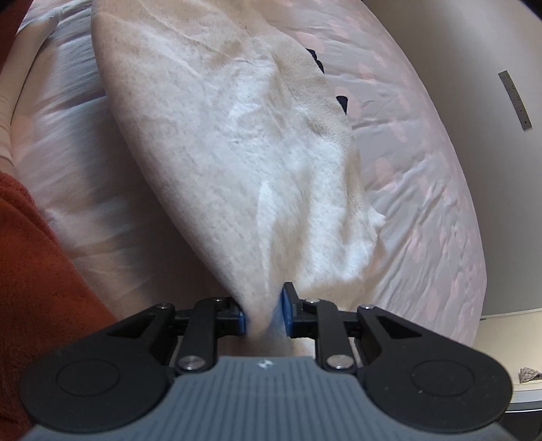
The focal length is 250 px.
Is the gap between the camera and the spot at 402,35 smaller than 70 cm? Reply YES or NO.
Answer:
NO
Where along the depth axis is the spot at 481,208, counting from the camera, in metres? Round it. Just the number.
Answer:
1.30
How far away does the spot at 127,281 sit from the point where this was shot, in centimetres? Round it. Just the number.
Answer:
17
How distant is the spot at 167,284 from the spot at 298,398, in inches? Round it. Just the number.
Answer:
6
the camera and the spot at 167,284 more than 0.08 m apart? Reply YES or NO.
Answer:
YES
